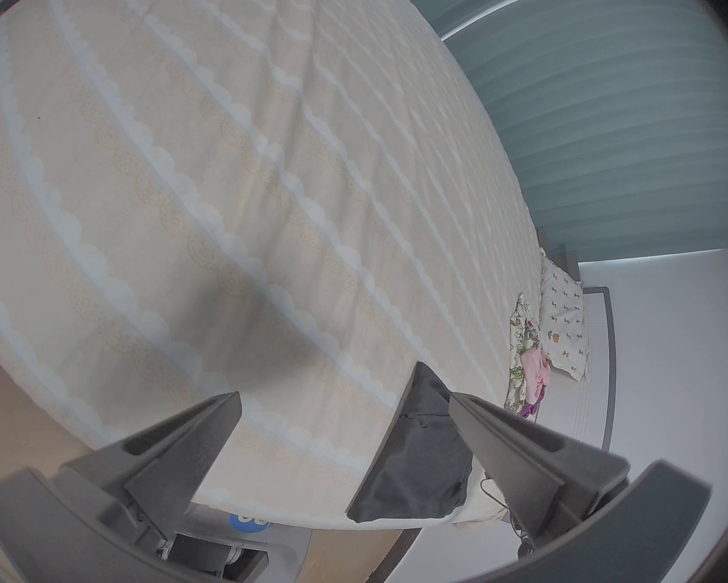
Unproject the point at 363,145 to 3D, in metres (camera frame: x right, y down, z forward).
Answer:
(0.002, -0.167, 0.234)

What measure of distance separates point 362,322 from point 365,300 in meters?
0.022

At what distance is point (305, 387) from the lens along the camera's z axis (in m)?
0.172

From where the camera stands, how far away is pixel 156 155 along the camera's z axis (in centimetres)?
10.0

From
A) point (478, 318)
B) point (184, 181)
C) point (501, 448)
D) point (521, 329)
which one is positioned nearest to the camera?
point (501, 448)

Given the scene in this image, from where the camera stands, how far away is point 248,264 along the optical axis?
147 mm

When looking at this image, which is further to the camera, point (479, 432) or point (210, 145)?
point (210, 145)

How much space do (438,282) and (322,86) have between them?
291mm

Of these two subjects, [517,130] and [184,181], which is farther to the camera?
[517,130]

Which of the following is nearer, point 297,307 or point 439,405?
point 297,307

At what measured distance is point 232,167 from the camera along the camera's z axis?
0.138 meters

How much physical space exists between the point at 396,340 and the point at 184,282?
0.209 meters

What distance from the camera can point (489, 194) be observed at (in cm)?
55.5

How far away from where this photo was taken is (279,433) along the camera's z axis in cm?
15.2

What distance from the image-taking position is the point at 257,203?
152mm

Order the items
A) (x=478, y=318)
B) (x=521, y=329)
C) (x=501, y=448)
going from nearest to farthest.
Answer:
(x=501, y=448) → (x=478, y=318) → (x=521, y=329)

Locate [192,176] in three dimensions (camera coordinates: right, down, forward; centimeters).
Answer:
(-11.6, -7.9, 11.9)

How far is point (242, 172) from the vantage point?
0.143m

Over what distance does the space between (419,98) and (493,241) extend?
36.9 centimetres

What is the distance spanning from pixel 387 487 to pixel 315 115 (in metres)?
0.403

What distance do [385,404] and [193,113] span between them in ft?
1.059

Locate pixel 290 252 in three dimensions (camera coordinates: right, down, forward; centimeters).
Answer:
(-5.7, -3.0, 17.0)

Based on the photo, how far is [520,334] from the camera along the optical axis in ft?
2.048
